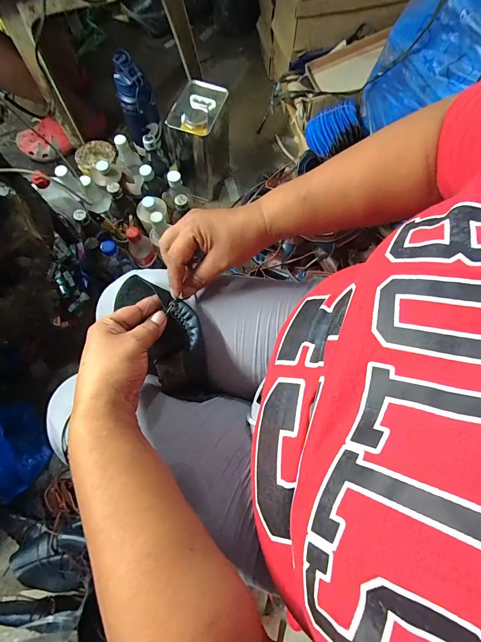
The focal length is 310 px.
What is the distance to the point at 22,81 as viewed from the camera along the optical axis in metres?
0.799

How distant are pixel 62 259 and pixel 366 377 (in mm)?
819

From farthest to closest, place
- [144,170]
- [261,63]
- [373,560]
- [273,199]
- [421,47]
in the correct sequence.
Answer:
[261,63] > [144,170] > [421,47] > [273,199] > [373,560]

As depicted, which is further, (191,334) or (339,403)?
(191,334)

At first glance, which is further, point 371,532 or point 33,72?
point 33,72

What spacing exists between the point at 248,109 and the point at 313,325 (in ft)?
3.489

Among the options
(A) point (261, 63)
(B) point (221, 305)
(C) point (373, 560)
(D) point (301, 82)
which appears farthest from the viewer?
(A) point (261, 63)

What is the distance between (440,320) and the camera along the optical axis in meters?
0.157

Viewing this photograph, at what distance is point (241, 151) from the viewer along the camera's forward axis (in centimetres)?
97.4

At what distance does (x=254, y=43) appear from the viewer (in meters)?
1.078

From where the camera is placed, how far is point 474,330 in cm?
14.8

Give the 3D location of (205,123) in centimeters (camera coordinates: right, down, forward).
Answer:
(-8.3, -46.1, 73.5)

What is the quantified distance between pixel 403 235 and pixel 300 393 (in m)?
0.127

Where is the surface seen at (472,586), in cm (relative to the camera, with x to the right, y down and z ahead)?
(7.8, 8.9, 10.6)

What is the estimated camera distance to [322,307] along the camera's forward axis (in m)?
0.258

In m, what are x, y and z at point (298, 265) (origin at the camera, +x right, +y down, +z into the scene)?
(0.139, -0.131, 0.748)

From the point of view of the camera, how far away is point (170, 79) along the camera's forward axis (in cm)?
118.2

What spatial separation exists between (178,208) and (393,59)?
511mm

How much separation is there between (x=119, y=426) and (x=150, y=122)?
0.808 metres

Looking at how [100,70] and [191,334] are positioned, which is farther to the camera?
[100,70]

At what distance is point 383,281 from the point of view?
184mm

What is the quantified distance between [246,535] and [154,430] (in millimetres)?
132

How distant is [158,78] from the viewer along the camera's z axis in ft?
3.905
